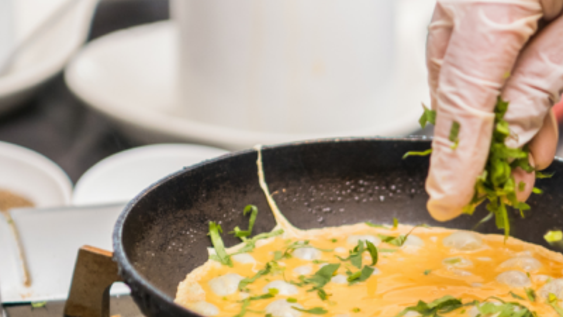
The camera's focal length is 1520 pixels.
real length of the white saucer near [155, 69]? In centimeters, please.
20.0 cm.
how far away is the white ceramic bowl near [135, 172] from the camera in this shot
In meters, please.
0.754 m.
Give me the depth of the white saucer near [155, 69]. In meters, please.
0.881 m.
